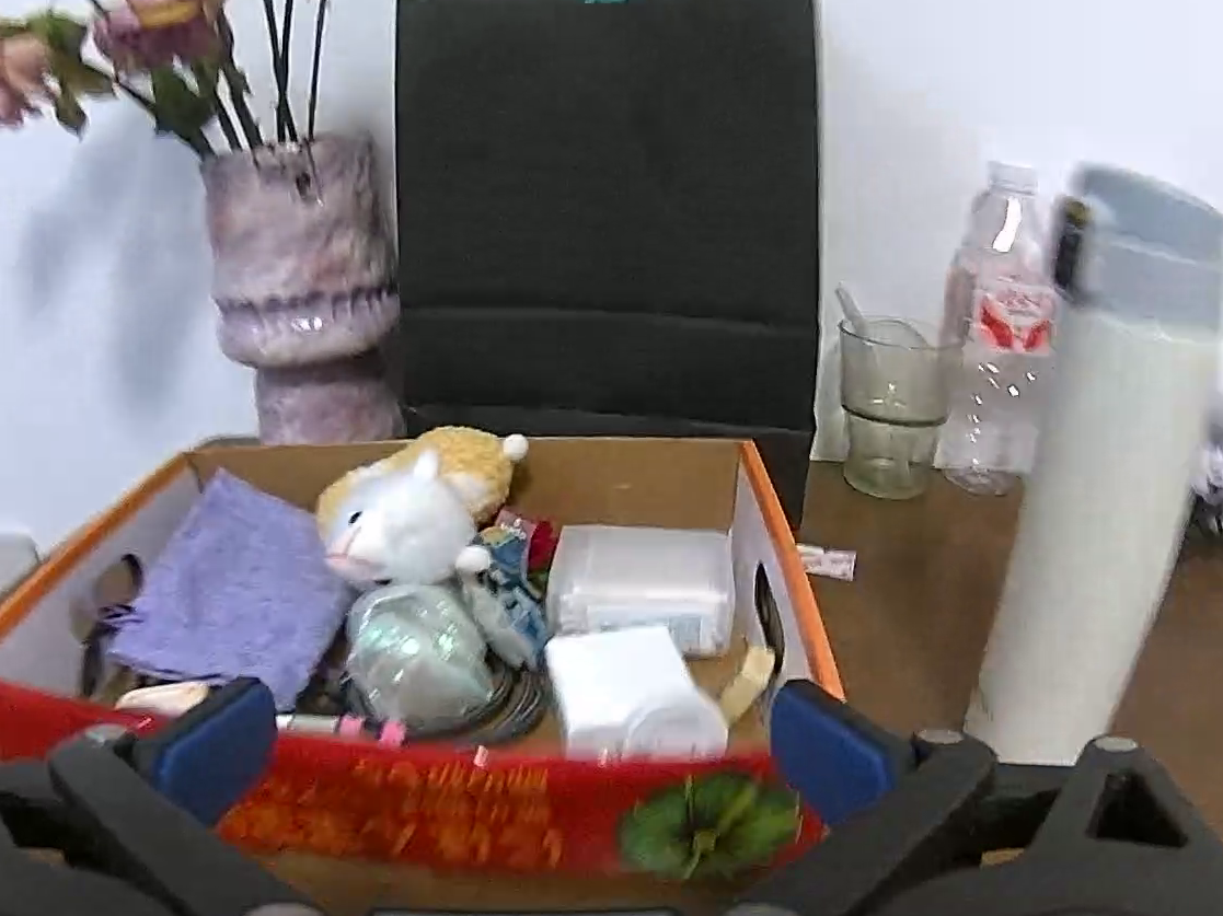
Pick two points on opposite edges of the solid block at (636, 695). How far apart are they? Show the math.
True size ≈ 5.6 cm
Edge pixels: (557, 704), (699, 688)
Apparent size = √((699 − 557)² + (704 − 688)²) = 143 px
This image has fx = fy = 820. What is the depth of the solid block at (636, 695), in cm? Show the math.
Distance from the camera = focal length × true size ÷ apparent size = 820 × 5.6 ÷ 143 = 32.1 cm
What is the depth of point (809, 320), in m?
0.43
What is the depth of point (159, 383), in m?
0.72
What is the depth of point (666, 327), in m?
0.46
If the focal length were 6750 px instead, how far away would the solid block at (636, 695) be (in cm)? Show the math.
Distance from the camera = focal length × true size ÷ apparent size = 6750 × 5.6 ÷ 143 = 264.3 cm
